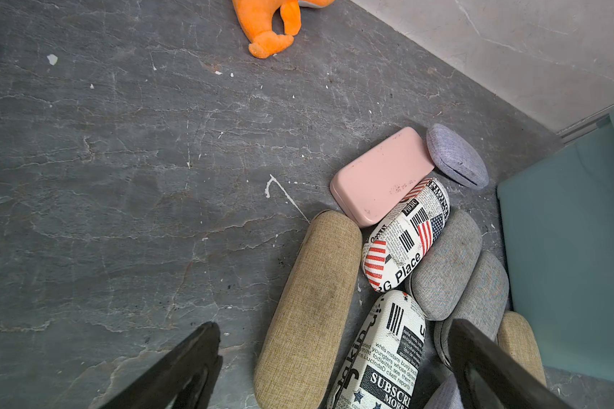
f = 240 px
Operator: Distance of the tan fabric case at column 308, row 313 from the gripper fingertips? A rough figure will do. Don't use digits.
Robot: Eleven centimetres
